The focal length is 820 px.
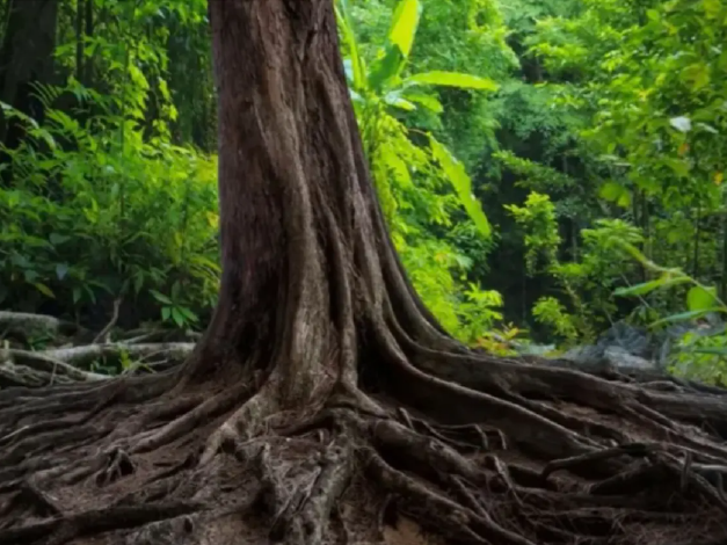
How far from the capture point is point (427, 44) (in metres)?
12.4

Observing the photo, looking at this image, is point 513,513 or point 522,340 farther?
point 522,340

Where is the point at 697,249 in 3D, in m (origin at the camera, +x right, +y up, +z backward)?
(2.92, 0.20, -7.18)

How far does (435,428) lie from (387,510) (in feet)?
1.72

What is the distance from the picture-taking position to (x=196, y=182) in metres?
6.80

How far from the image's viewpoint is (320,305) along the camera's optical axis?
3105mm

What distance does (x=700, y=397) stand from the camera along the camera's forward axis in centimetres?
296

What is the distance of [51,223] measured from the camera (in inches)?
265

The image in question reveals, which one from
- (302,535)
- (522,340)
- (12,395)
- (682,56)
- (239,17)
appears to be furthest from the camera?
(522,340)

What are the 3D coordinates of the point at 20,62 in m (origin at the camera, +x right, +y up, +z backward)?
(-3.47, 2.13, -8.36)

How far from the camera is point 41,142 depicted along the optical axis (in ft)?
27.0

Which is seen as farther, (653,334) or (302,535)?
(653,334)

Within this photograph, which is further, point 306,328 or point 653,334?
point 653,334

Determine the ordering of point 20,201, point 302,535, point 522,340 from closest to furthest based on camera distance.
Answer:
point 302,535, point 20,201, point 522,340

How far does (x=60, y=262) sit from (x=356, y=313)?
411 cm

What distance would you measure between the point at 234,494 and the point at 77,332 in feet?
14.3

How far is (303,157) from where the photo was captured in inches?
129

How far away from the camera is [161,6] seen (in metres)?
8.17

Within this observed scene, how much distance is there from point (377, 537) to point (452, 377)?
97cm

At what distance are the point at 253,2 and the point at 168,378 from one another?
156 cm

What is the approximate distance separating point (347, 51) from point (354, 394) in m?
5.64

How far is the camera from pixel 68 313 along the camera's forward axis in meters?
6.62

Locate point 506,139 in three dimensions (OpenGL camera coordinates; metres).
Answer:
(2.93, 2.73, -16.92)
